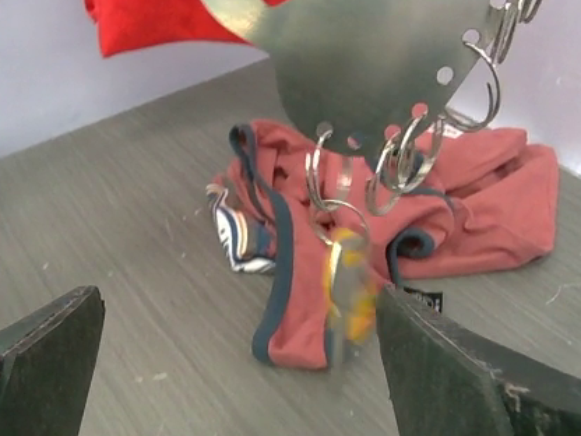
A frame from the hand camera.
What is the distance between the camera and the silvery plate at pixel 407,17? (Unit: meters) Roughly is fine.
I'd estimate 0.13 meters.
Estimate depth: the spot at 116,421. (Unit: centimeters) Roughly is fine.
40 centimeters from the camera.
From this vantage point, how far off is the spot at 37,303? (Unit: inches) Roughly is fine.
19 inches from the camera.
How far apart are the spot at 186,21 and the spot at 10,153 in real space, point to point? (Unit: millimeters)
Looks like 336 millimeters.
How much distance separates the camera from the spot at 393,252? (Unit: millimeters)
Roughly 501 millimeters from the viewpoint.
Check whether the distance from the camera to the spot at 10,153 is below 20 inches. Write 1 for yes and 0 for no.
0
